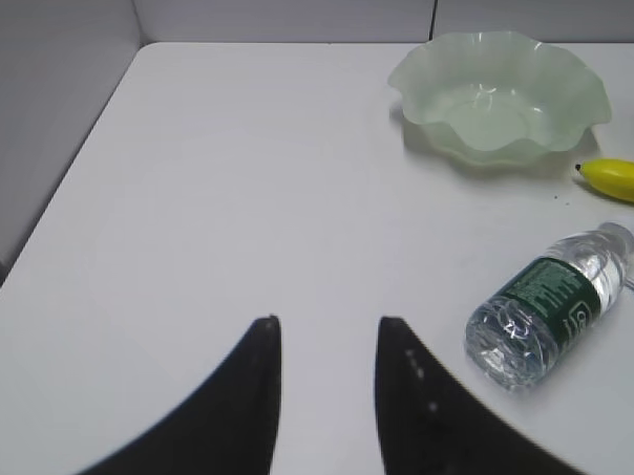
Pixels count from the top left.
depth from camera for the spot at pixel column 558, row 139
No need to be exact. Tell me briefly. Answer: The spot at pixel column 558, row 139 has a depth from the camera of 51 cm.
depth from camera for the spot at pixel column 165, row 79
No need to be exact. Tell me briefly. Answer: The spot at pixel column 165, row 79 has a depth from the camera of 65 cm.
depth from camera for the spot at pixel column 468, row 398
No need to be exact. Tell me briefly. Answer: The spot at pixel column 468, row 398 has a depth from the camera of 9 cm.
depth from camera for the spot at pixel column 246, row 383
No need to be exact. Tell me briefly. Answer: The spot at pixel column 246, row 383 has a depth from the camera of 9 cm.
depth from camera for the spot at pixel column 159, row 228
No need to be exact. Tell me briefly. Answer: The spot at pixel column 159, row 228 has a depth from the camera of 48 cm.
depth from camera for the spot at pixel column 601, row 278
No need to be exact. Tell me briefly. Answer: The spot at pixel column 601, row 278 has a depth from the camera of 37 cm.
